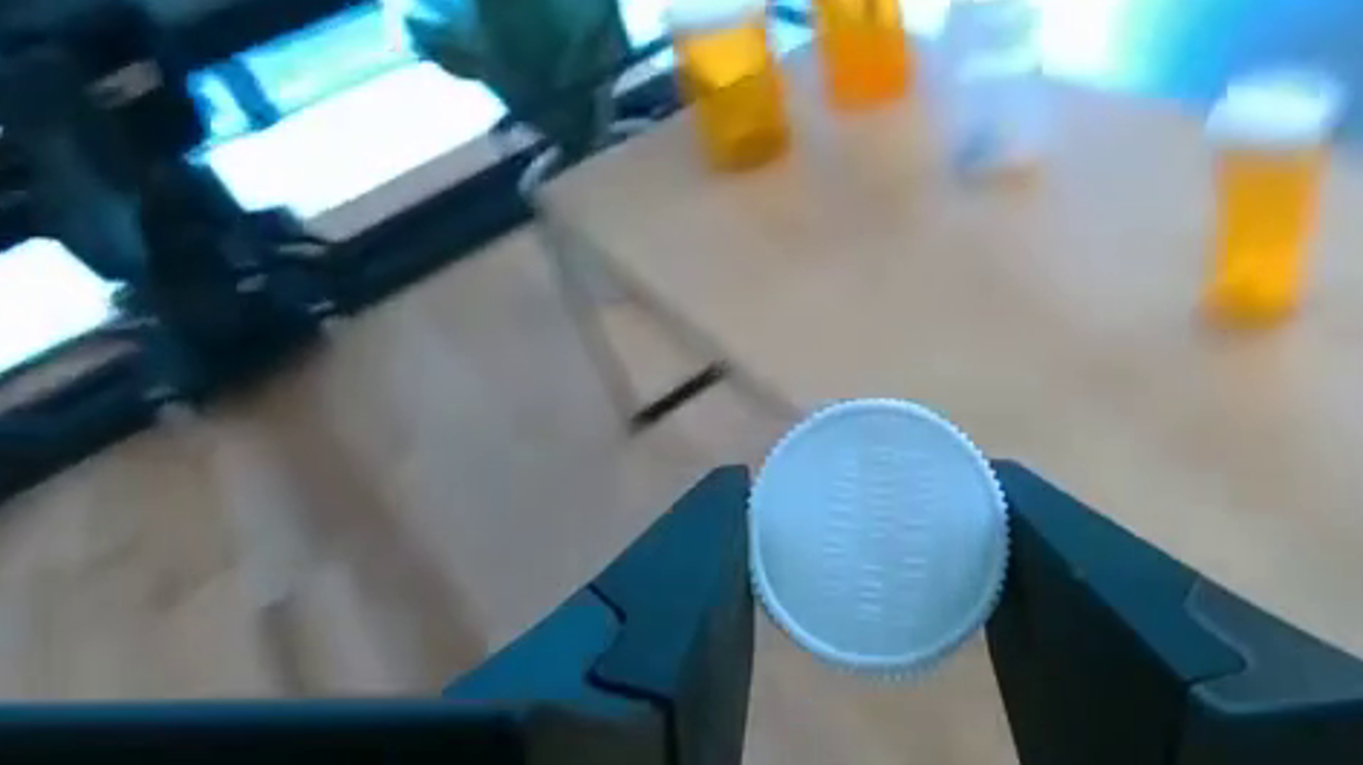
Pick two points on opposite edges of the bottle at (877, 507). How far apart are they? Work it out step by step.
Real size: about 2.7 cm
Opposite edges: (877, 399), (877, 674)
Size in the image = 674 - 399 = 275 px
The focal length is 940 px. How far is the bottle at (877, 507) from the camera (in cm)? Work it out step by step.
Distance = focal length * real size / size in the image = 940 * 2.7 / 275 = 9.2 cm
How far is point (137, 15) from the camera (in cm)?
31.3
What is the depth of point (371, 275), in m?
0.652
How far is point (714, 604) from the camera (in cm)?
7.3
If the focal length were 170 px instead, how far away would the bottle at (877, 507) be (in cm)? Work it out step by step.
Distance = focal length * real size / size in the image = 170 * 2.7 / 275 = 1.7 cm
